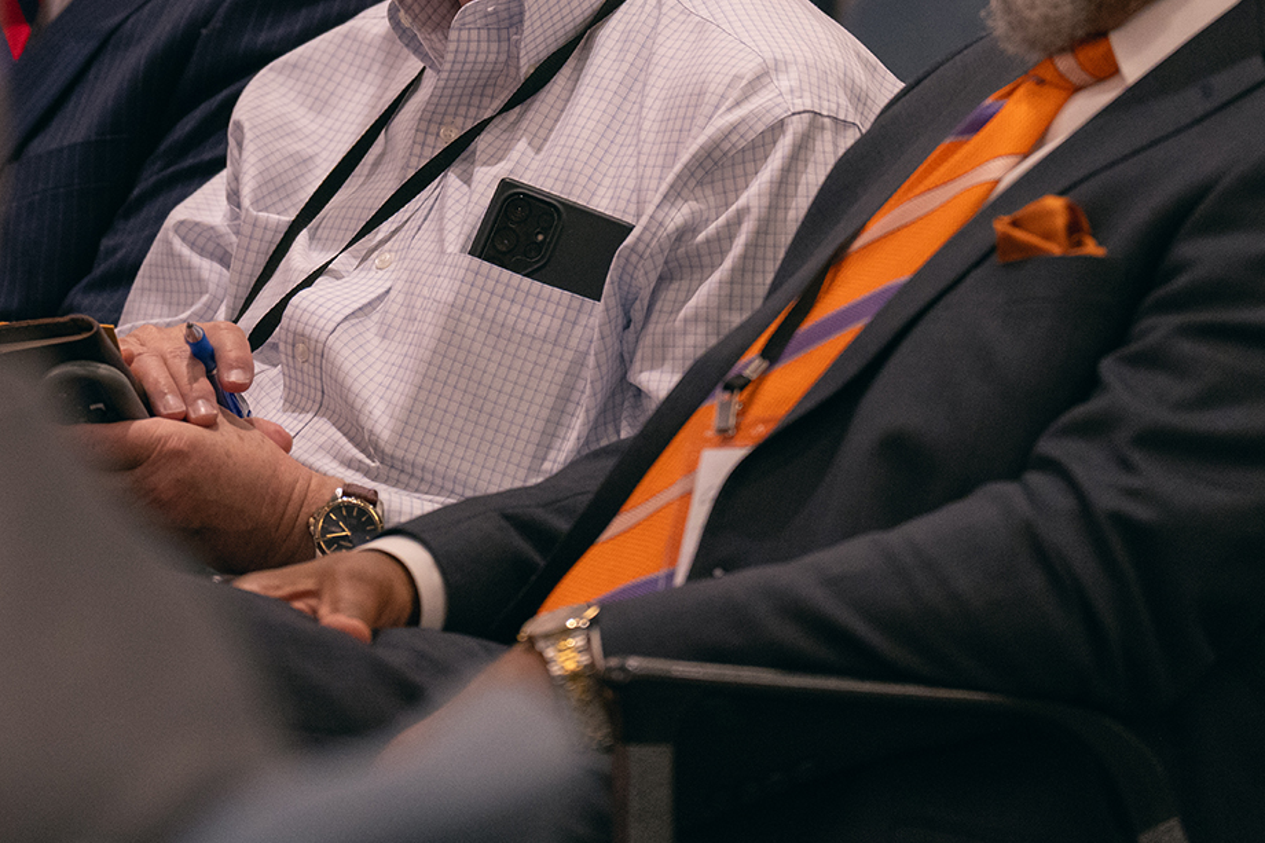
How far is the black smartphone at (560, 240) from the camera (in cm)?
426.4
